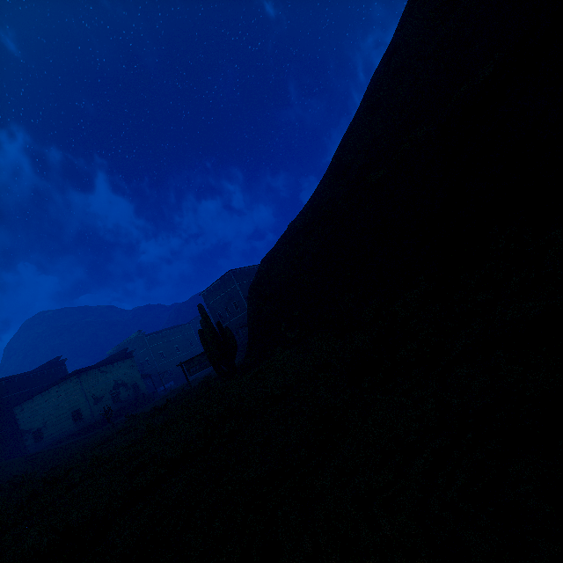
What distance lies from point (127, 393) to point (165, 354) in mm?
18347

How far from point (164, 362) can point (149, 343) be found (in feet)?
16.1

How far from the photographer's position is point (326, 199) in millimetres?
14523

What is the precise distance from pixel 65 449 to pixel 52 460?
248 cm

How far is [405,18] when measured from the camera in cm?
1234

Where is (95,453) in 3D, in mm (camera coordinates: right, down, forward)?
(-6516, 6023, 9859)

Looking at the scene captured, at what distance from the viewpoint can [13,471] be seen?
20.4 m

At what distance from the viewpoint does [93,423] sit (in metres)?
33.2

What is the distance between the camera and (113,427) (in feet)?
74.8

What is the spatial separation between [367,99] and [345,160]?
116 inches

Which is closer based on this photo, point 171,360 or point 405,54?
point 405,54

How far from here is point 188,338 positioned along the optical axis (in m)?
64.1

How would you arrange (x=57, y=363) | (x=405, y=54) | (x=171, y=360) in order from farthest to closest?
(x=171, y=360)
(x=57, y=363)
(x=405, y=54)

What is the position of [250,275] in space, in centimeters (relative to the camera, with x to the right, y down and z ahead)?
(-465, -85, 4191)

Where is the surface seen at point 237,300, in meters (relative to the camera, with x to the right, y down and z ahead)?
(-6.26, 2.67, 39.69)

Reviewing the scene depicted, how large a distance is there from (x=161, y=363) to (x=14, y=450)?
23.6 meters

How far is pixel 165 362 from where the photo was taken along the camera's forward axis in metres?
56.8

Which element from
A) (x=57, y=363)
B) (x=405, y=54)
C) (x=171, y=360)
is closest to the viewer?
(x=405, y=54)

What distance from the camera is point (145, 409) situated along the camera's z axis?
25797 millimetres

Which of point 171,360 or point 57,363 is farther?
point 171,360

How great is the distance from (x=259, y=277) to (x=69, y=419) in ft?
112

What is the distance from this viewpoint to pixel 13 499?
1075 cm
